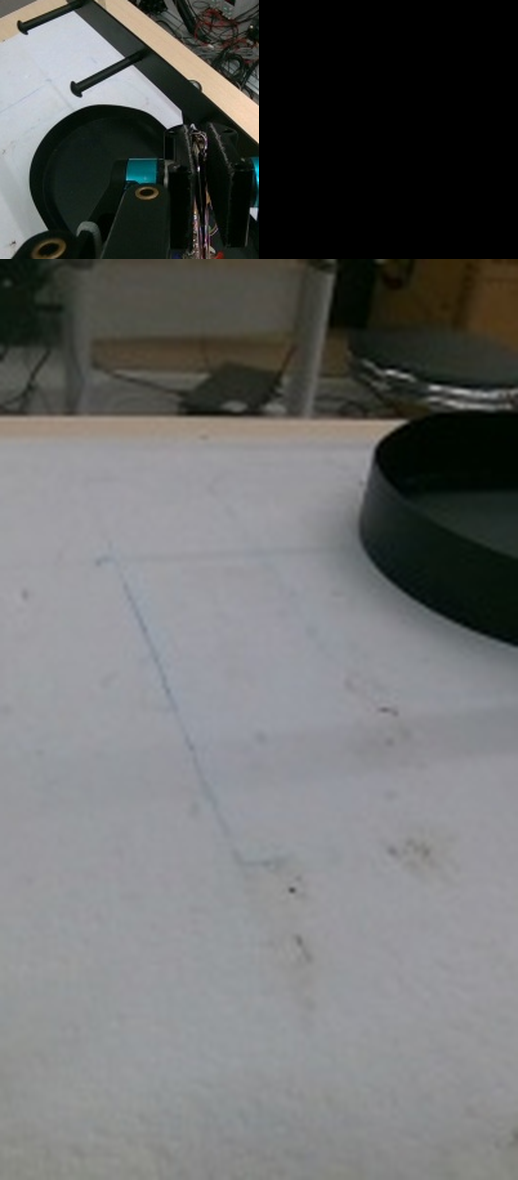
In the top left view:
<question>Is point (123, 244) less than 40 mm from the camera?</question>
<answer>No</answer>
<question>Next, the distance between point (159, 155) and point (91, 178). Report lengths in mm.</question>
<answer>About 82 mm</answer>
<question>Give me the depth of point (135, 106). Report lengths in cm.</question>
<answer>About 36.2 cm</answer>
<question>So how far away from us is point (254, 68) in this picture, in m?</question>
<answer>About 1.156 m</answer>
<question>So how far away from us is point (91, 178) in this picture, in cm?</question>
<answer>About 32.4 cm</answer>
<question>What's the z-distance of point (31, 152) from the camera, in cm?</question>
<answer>About 35.6 cm</answer>
